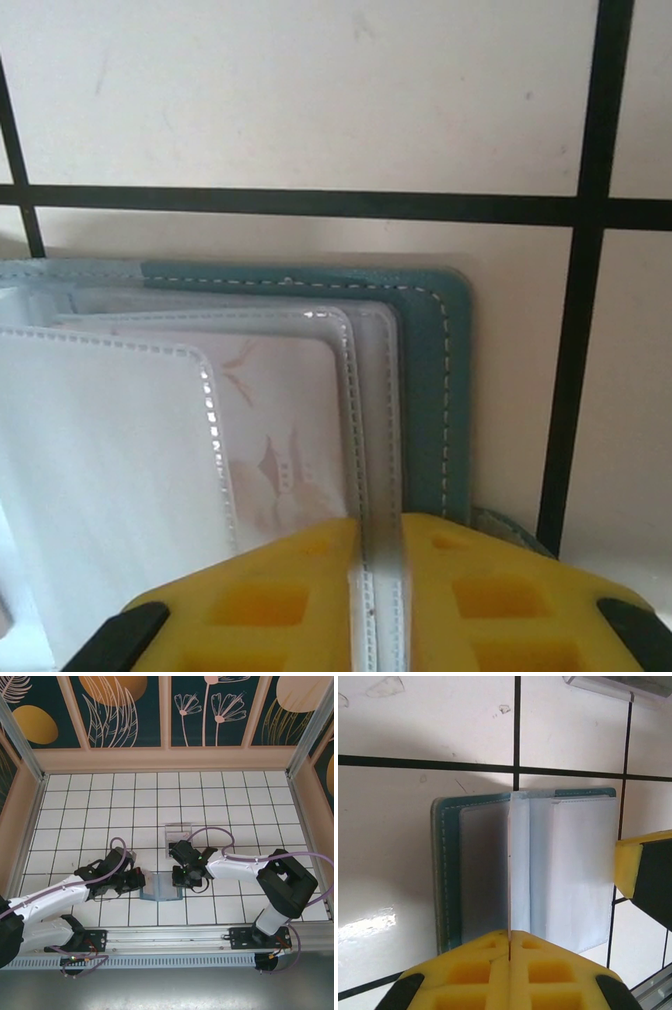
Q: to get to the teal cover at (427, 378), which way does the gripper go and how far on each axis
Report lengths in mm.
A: 7 mm to the right; 30 mm up; 4 mm forward
